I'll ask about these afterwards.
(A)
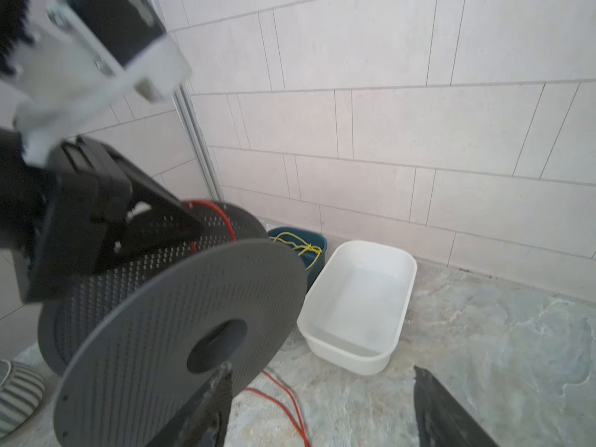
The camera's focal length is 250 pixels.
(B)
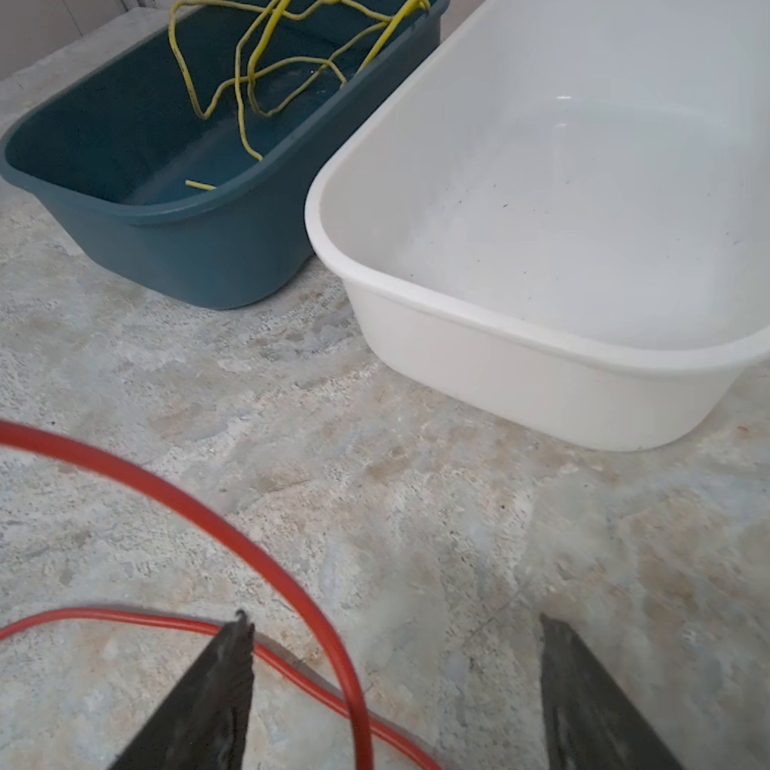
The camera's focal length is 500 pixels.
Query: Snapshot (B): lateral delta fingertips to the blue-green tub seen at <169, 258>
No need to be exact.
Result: Seen from the wrist camera, the blue-green tub seen at <169, 258> is offset from the fingertips by 93 mm to the left.
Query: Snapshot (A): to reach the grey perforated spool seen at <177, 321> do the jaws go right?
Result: No
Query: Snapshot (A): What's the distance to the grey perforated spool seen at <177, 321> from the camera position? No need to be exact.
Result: The distance from the camera to the grey perforated spool seen at <177, 321> is 163 mm.
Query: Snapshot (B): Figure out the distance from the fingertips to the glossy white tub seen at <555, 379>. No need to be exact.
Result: The glossy white tub seen at <555, 379> lies roughly 85 mm from the fingertips.
